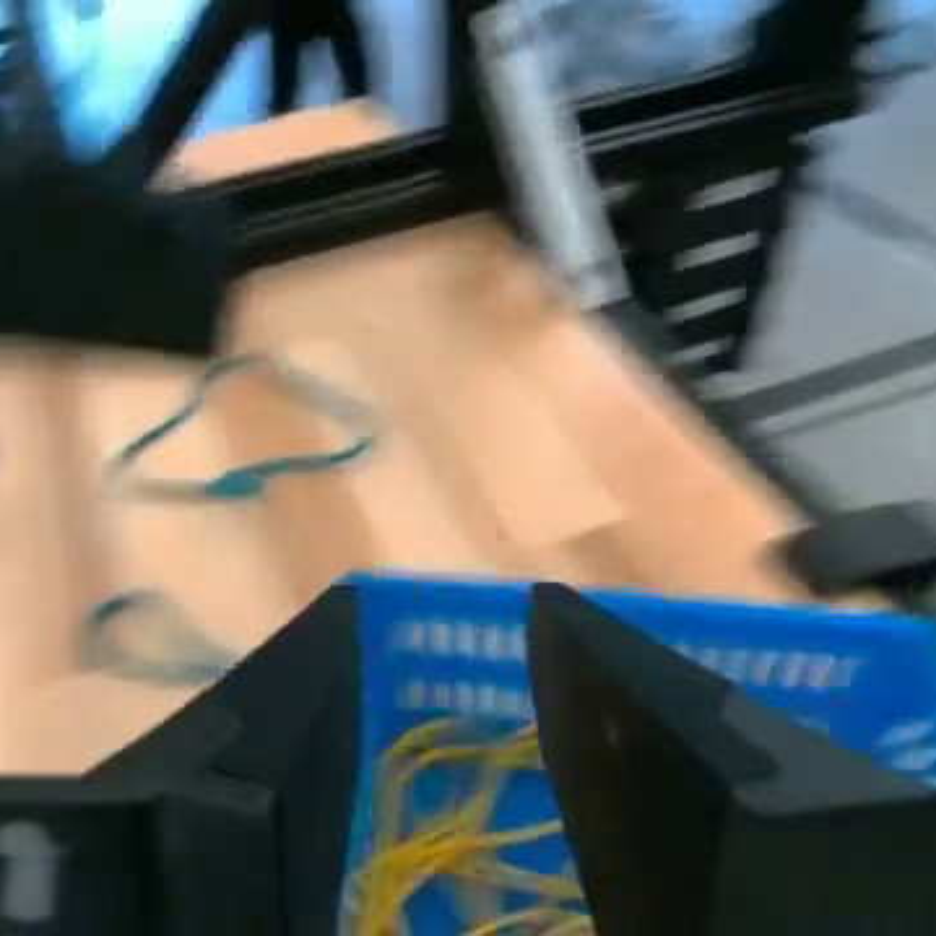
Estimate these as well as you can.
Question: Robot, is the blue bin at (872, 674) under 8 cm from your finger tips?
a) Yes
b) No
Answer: b

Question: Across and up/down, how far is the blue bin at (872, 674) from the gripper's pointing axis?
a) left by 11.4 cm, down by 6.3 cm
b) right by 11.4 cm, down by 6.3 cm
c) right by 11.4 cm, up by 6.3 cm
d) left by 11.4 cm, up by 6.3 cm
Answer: b

